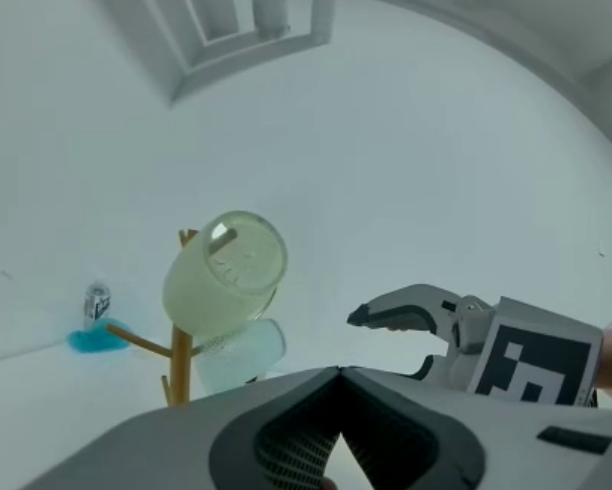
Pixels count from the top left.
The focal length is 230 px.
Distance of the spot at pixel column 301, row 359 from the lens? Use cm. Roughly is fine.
About 64 cm
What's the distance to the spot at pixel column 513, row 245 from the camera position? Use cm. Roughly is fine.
About 66 cm
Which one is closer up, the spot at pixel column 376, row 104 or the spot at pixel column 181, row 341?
The spot at pixel column 181, row 341
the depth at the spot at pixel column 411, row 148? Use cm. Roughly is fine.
About 71 cm
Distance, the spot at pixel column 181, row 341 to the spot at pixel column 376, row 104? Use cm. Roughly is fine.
About 89 cm
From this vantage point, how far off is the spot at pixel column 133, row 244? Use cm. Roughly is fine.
About 68 cm
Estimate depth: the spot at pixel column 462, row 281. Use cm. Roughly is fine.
About 65 cm
